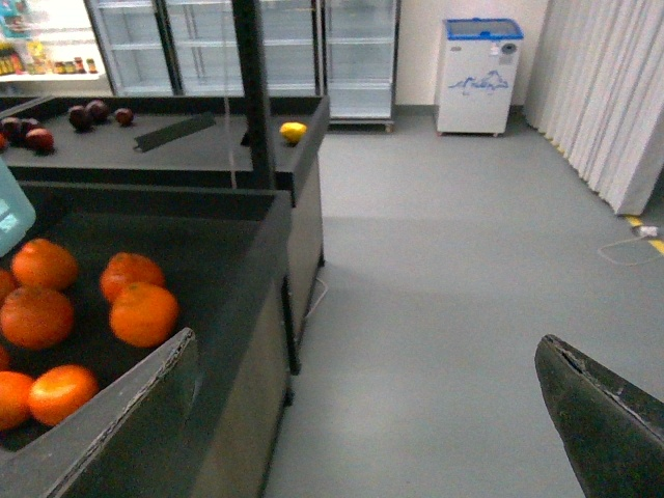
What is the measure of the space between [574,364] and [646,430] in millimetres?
19

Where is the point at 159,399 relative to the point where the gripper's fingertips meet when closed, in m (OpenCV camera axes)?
(-0.042, 0.006, -0.020)

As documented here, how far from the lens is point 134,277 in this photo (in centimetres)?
69.8

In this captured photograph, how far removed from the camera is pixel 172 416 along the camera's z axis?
0.086 meters

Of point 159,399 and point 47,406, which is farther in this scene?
point 47,406

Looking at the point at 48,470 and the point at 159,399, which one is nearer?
the point at 48,470

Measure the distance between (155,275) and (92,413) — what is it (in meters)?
0.706

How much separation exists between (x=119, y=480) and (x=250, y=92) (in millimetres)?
856

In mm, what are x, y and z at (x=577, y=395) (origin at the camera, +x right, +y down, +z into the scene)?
(51, 29, 85)

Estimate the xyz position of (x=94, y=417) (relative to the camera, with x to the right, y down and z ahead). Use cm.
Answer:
(-4.0, 2.8, 7.0)

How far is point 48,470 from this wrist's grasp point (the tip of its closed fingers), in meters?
0.065

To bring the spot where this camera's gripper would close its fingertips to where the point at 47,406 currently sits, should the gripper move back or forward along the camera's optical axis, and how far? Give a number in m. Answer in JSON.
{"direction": "forward", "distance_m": 0.412}

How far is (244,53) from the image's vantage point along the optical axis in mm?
792

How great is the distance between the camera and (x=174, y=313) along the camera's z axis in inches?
26.31

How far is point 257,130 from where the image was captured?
0.875 m

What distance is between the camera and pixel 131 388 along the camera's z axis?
0.251 feet

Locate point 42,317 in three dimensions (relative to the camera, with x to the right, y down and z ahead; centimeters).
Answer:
(-44.5, 9.8, 62.6)

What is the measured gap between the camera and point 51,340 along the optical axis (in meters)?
0.633

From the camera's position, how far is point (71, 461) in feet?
0.199

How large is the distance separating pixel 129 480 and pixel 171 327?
633mm

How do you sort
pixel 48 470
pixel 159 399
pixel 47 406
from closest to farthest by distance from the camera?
1. pixel 48 470
2. pixel 159 399
3. pixel 47 406

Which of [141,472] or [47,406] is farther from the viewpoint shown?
[47,406]

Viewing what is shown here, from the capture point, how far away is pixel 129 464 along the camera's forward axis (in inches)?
2.85

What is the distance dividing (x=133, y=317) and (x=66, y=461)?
620 millimetres

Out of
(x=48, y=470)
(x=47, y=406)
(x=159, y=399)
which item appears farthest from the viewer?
(x=47, y=406)
